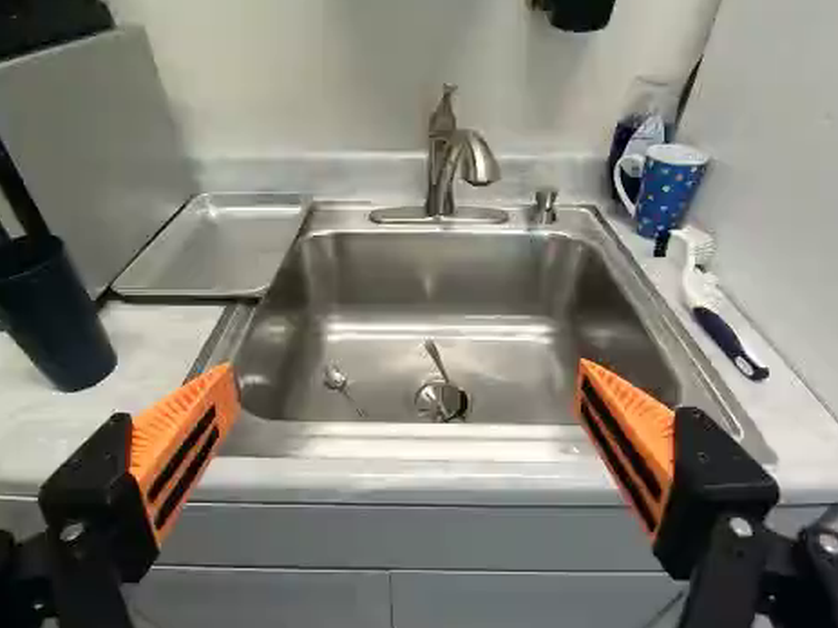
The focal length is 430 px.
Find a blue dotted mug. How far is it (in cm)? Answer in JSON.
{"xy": [672, 167], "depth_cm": 63.2}
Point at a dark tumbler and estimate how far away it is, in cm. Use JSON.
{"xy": [26, 279], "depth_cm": 39.0}
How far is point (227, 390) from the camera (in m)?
0.178
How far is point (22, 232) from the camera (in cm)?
45.8
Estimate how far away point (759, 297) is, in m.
0.540
